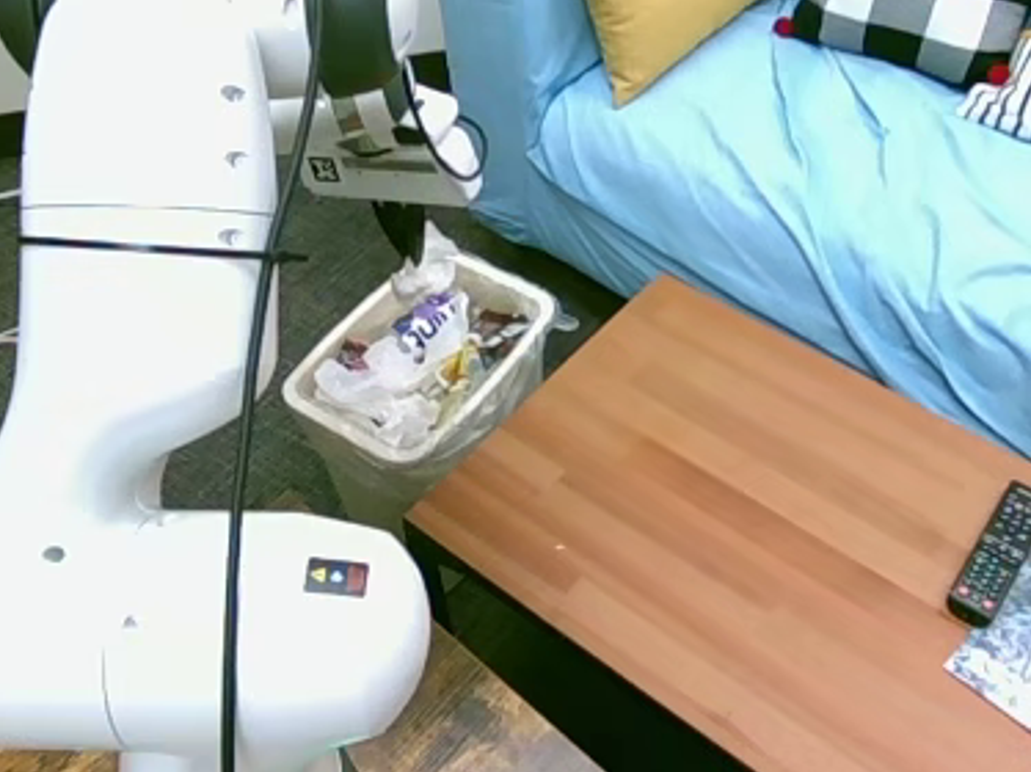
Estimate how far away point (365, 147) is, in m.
1.079
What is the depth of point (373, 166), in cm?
112.9
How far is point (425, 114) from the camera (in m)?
1.073
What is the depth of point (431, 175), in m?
1.106
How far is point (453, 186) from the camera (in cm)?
110.4
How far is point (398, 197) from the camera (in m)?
1.143
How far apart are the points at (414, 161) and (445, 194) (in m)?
0.045
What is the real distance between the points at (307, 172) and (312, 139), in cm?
21.2
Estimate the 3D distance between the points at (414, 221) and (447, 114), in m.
0.144
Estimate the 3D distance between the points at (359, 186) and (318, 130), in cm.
19.9
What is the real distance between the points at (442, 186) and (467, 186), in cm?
2.7
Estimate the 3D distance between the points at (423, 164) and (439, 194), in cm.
3.6
